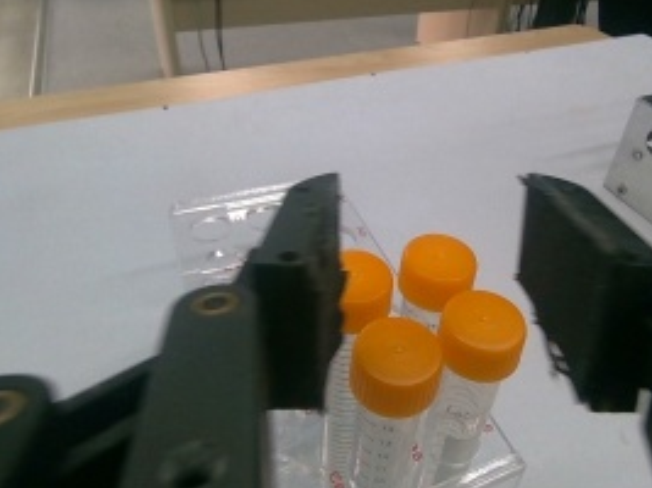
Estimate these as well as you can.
* **the orange cap @ (x=399, y=359) breadth:** 1.9 cm
* **more remote of the orange cap @ (x=399, y=359) and the orange-capped tube @ (x=438, y=259):** The orange-capped tube
